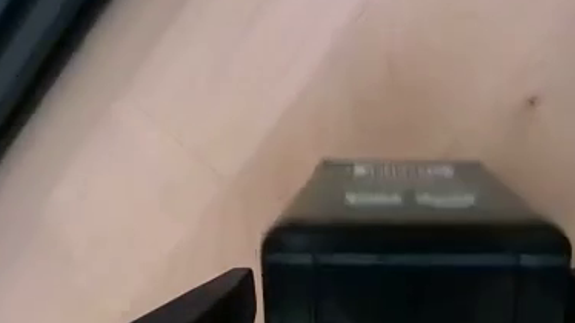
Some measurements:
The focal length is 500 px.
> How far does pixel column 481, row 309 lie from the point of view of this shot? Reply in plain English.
The distance between the lens and pixel column 481, row 309 is 8 cm.
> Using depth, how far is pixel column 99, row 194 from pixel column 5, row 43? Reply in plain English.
Pixel column 99, row 194 and pixel column 5, row 43 sit about 5 cm from each other.
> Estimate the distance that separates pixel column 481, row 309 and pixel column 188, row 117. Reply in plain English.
As the crow flies, pixel column 481, row 309 to pixel column 188, row 117 is 12 cm.
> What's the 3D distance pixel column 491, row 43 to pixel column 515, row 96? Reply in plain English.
The estimated distance from pixel column 515, row 96 to pixel column 491, row 43 is 2 cm.
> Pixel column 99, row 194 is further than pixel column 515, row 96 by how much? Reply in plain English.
The additional distance from the camera to pixel column 99, row 194, beyond pixel column 515, row 96, is 3 cm.
